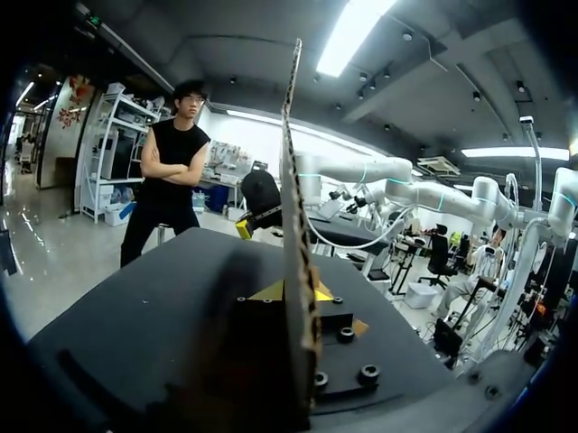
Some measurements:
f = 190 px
1. How far is the spot at (180, 158) from the spot at (424, 257)? Measure in meters. Return JSON.
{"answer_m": 6.58}
2. Which has the lower depth value, the spot at (310, 52) or the spot at (396, 104)? Return JSON.
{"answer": "spot at (310, 52)"}
3. Could you work out the distance between the spot at (355, 84) and the spot at (310, 52)? Measure in meters. Return JSON.
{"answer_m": 1.13}
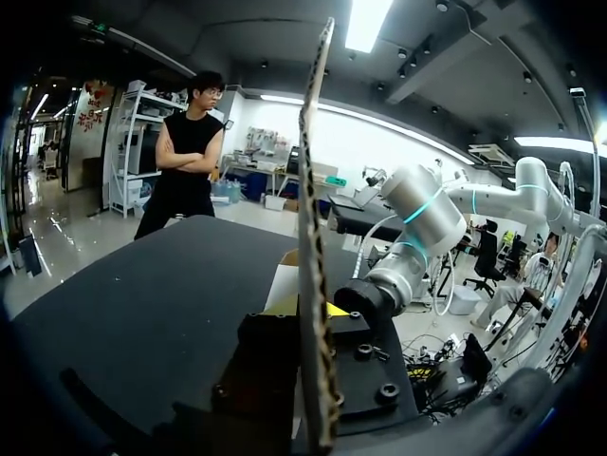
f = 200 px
4. How far is the spot at (341, 123) from the spot at (372, 111)? Measure in meters. Return JSON.
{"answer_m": 0.83}
5. Which has the lower depth value, the spot at (341, 123) or the spot at (340, 55)? Return JSON.
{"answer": "spot at (340, 55)"}
6. Could you work out the distance between the spot at (322, 129) and the spot at (340, 55)? Measure in meters. Return JSON.
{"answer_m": 1.96}
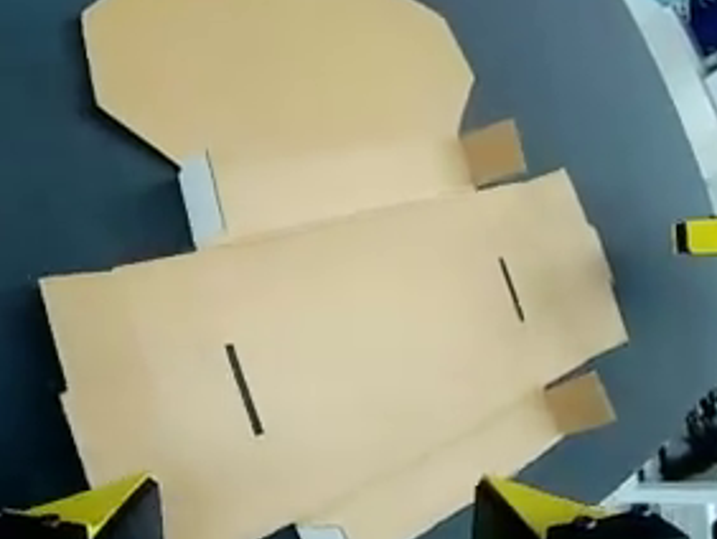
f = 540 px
7. How far is the spot at (636, 298) from the spot at (517, 21)? Measure in meters. Return JSON.
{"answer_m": 0.27}
8. Which has the lower depth value, the spot at (387, 331) or the spot at (176, 418)? Return JSON.
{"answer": "spot at (176, 418)"}
9. Could you work out the distance between the spot at (217, 219) and the spot at (578, 400)? Measure in meters. Return JSON.
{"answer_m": 0.25}
